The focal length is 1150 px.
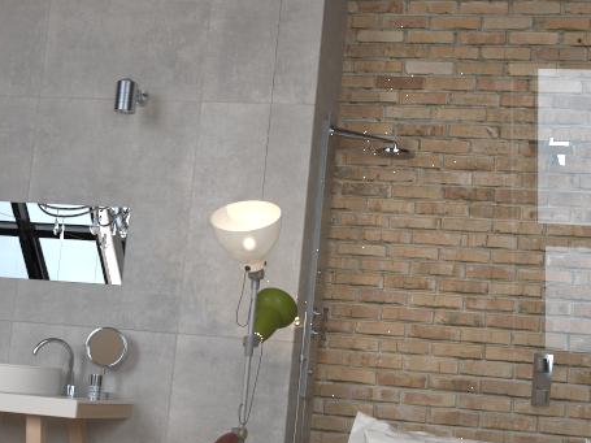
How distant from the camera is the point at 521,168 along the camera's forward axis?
4.52 meters

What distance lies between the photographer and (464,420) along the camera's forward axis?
443 centimetres

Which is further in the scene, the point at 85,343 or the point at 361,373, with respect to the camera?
the point at 85,343

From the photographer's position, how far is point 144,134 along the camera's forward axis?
573 centimetres

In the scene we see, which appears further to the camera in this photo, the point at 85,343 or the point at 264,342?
the point at 85,343

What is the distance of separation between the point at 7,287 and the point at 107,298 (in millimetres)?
539

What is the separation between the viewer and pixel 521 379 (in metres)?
4.39

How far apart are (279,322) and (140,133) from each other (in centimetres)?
164

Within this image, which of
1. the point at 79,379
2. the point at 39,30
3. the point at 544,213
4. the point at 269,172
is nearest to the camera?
the point at 544,213

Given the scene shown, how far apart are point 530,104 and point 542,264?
2.12 ft

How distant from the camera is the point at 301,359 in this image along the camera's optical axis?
4.66 meters

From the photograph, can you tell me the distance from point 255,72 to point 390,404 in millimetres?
1893

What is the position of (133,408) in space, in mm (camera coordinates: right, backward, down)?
(-768, -5517, 889)

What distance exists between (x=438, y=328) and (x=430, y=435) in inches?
18.4

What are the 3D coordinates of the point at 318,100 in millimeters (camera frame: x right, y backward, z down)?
(99, -4817, -502)

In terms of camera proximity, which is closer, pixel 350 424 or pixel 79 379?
pixel 350 424

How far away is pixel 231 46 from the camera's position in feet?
18.6

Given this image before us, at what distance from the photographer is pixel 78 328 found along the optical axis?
566 cm

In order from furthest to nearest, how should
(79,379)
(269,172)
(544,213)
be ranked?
(79,379)
(269,172)
(544,213)

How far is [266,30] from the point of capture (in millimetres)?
5630

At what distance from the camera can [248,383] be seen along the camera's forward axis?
4.34m

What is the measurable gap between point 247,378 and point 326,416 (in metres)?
0.44

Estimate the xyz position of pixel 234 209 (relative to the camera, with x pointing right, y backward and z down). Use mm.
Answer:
(-228, -4377, -43)
